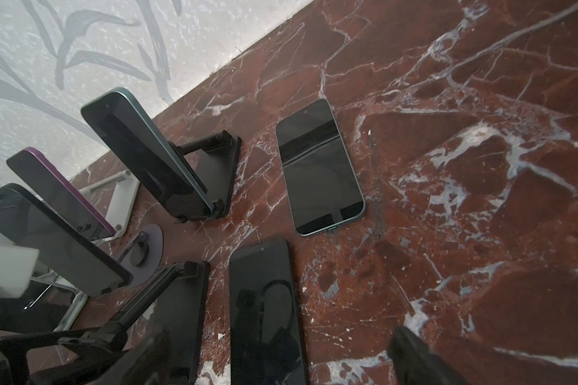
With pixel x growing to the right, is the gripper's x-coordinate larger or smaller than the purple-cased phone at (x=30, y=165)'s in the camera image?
larger
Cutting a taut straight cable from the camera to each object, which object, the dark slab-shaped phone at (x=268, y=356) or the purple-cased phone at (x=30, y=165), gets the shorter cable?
the dark slab-shaped phone
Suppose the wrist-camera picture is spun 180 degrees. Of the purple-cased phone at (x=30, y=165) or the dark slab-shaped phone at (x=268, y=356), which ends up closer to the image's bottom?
the purple-cased phone
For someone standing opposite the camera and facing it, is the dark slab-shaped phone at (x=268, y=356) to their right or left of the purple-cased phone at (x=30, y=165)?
left
